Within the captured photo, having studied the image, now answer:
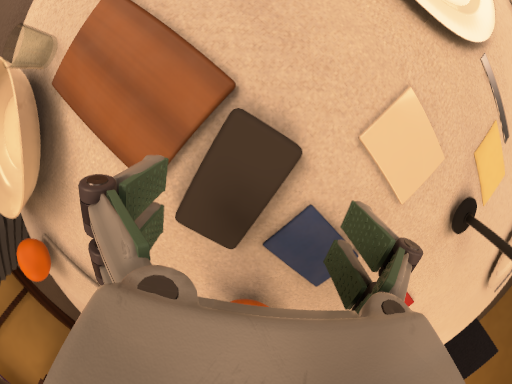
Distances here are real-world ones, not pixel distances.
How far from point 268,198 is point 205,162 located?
0.07m

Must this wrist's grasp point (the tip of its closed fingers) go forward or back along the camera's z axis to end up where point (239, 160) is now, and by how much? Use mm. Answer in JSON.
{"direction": "forward", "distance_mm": 68}

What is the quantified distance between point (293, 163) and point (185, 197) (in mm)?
114

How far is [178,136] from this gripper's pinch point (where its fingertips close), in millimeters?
128

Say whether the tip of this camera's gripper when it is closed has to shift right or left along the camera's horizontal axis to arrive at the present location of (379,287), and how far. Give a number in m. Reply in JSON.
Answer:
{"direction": "right", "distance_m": 0.042}

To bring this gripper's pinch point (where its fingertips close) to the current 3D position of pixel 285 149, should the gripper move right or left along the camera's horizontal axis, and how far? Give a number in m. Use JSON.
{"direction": "right", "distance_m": 0.028}

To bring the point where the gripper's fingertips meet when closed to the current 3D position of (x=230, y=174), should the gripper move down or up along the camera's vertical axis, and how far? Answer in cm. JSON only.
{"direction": "up", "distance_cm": 3.2}

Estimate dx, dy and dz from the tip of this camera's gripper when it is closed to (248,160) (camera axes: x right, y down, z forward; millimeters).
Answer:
(-7, -45, 68)

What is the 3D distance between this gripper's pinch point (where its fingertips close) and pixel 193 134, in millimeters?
131

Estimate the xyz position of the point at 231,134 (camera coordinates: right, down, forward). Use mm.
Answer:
(-22, -52, 187)

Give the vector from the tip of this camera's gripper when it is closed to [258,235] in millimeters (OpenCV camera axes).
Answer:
(3, 38, 132)

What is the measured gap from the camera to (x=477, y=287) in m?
0.37

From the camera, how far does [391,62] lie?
0.582 feet

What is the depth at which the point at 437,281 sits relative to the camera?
1.054ft

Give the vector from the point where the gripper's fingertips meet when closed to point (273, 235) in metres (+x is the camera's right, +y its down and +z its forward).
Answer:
(0.022, 0.037, 0.127)

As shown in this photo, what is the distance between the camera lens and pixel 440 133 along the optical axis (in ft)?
0.68

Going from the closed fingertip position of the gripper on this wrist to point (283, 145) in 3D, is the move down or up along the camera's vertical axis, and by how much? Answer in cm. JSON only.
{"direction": "up", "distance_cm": 5.8}

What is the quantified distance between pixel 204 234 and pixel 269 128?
13.2 centimetres

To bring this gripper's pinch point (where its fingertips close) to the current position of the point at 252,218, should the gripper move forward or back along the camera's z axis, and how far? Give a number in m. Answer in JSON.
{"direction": "forward", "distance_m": 0.092}

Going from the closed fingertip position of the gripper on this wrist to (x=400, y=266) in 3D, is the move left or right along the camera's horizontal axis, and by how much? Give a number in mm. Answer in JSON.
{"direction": "right", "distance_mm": 55}
